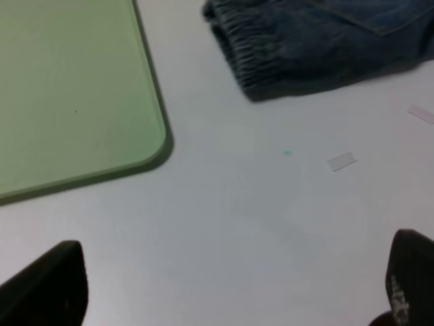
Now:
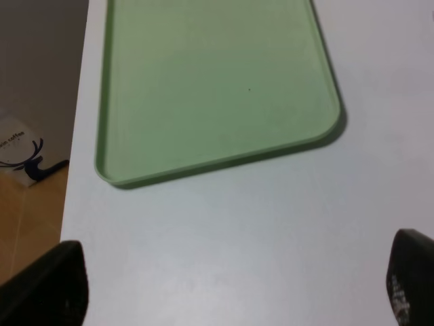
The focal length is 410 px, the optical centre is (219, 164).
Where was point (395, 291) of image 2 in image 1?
on the gripper
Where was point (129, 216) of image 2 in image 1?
out of view
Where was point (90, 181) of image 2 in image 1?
out of view
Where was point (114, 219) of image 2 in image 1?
out of view
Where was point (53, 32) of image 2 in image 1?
out of view
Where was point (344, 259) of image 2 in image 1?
[161, 278]
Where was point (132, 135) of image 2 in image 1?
out of view
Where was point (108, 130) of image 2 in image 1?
out of view
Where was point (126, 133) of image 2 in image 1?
out of view
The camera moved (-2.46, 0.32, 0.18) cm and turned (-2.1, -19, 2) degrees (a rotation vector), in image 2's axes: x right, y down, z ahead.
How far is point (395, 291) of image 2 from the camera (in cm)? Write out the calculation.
In image 1: it moves with the camera, so can't triangulate
Estimated depth ≈ 9.7 cm
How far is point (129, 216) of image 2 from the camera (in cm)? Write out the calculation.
In image 1: out of view, so can't triangulate
Estimated depth ≈ 31.6 cm
